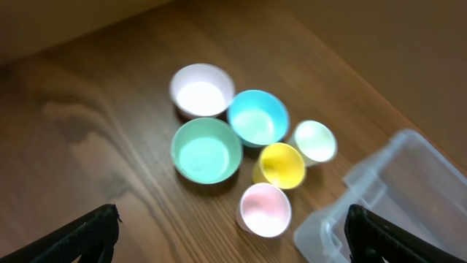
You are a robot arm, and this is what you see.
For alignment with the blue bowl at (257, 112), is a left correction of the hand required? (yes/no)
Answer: No.
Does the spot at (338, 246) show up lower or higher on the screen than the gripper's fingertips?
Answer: Lower.
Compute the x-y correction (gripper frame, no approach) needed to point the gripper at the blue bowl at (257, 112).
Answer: 4.9 centimeters to the right; 11.4 centimeters down.
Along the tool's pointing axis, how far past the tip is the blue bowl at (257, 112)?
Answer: 40.6 centimeters.
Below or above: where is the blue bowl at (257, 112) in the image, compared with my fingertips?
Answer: Above.
